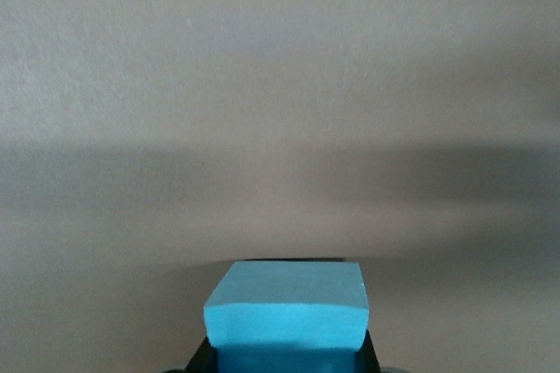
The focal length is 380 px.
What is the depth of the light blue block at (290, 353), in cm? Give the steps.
True size ≈ 4.8 cm
Opposite edges: (218, 353), (354, 353)
Size in the image = 354 − 218 = 136 px
Depth = focal length × true size ÷ size in the image = 380 × 4.8 ÷ 136 = 13.4 cm
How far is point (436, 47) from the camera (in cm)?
17.7
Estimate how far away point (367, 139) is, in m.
0.184
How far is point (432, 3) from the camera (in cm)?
17.2
